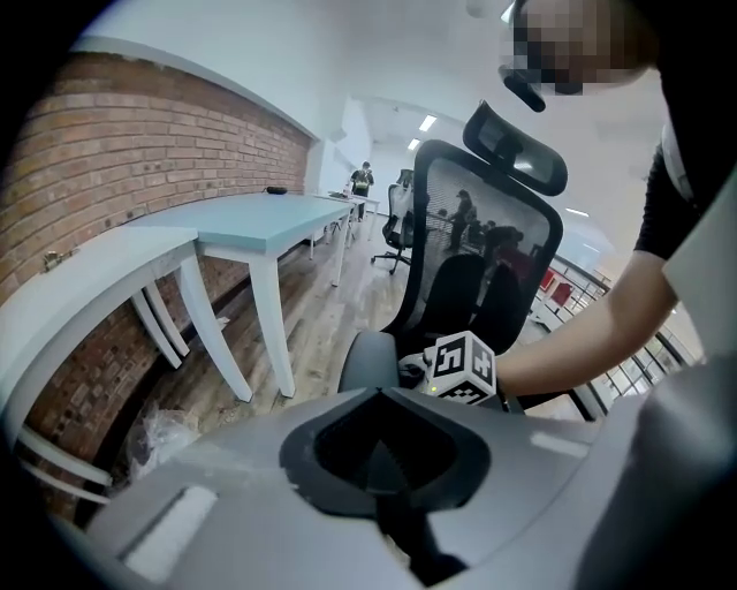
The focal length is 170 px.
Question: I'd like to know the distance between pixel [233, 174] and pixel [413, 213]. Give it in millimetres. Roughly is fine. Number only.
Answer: 1306

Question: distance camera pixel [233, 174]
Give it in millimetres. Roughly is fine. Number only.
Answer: 820

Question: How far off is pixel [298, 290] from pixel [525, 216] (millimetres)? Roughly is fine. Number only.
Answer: 1551

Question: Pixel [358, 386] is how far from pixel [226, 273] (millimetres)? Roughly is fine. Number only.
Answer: 1397

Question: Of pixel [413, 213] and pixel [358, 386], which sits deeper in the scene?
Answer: pixel [413, 213]

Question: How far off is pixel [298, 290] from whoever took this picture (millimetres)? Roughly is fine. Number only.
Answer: 1463

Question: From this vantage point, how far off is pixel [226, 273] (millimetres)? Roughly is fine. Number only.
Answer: 1051

